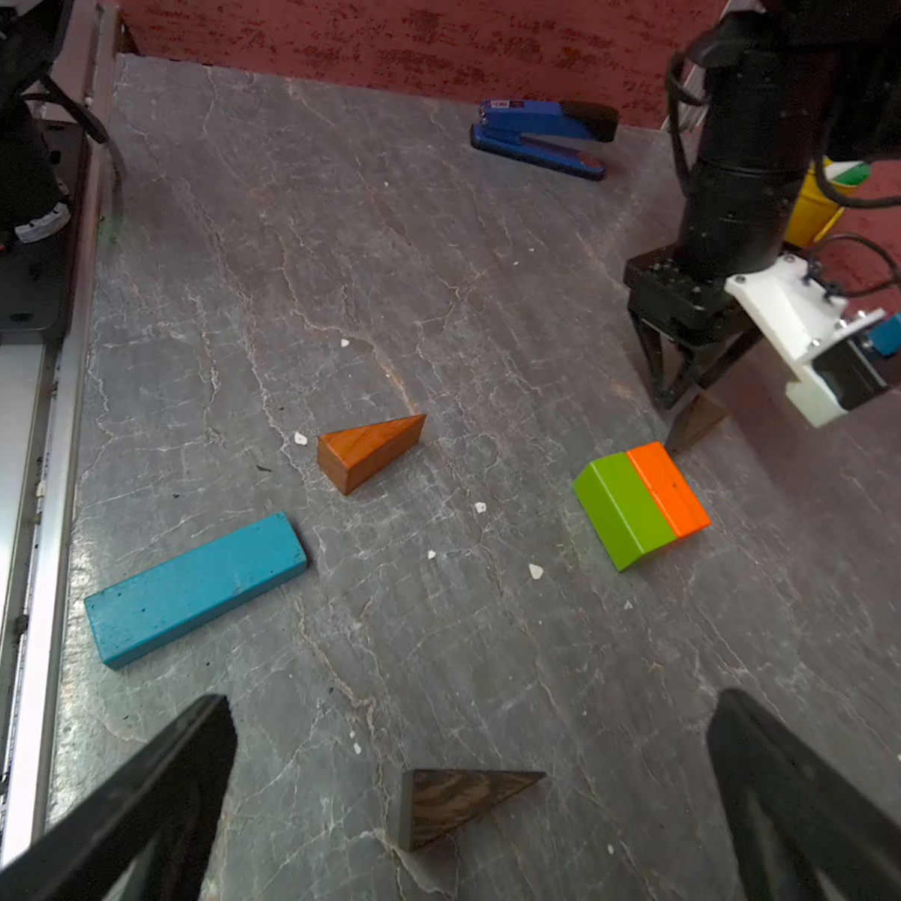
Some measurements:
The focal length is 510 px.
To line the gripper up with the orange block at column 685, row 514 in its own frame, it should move 0.135 meters to the right and 0.090 meters down.
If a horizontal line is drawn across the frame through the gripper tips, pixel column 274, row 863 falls below it.
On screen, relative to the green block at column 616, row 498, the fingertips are lower.
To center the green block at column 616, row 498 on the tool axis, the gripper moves 0.089 meters to the right and 0.078 meters down.
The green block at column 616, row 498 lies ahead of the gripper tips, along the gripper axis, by 0.197 meters.
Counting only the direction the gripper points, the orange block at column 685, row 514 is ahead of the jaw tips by 0.200 meters.
